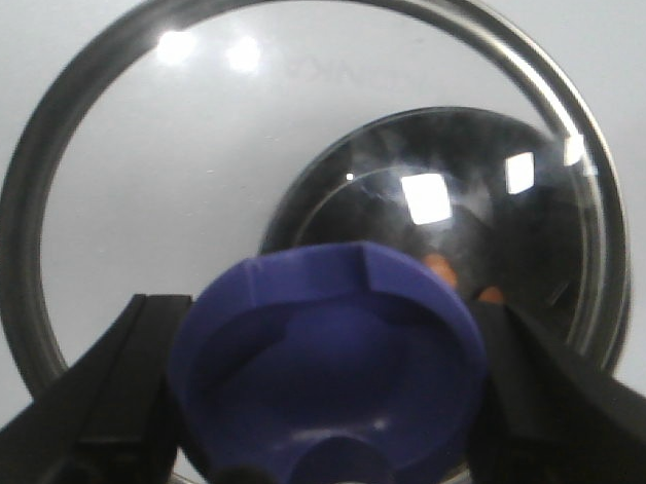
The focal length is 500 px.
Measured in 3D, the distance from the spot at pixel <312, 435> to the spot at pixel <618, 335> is 16.0cm.
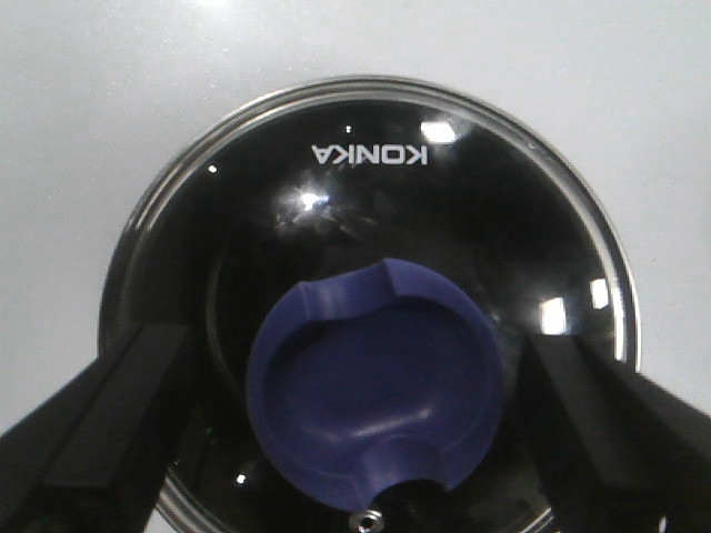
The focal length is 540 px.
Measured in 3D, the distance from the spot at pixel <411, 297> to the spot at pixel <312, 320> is 2.4cm.
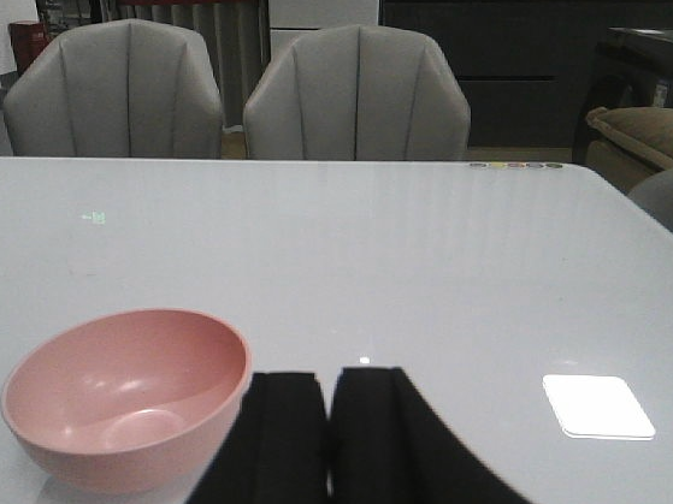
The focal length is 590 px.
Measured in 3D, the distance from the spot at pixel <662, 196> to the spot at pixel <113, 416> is 65.7cm.
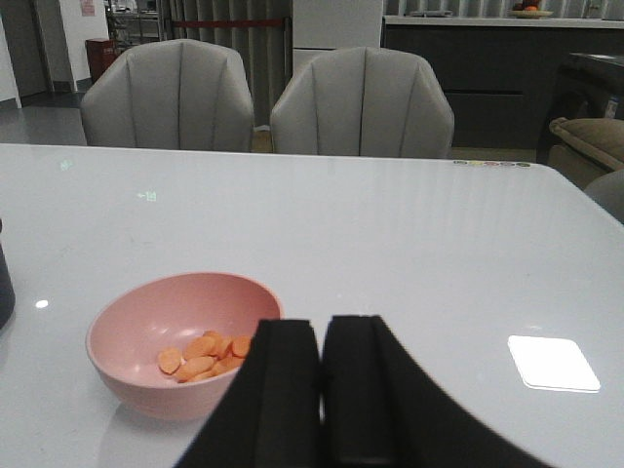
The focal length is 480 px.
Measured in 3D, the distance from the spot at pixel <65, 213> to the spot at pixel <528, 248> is 59.9cm.
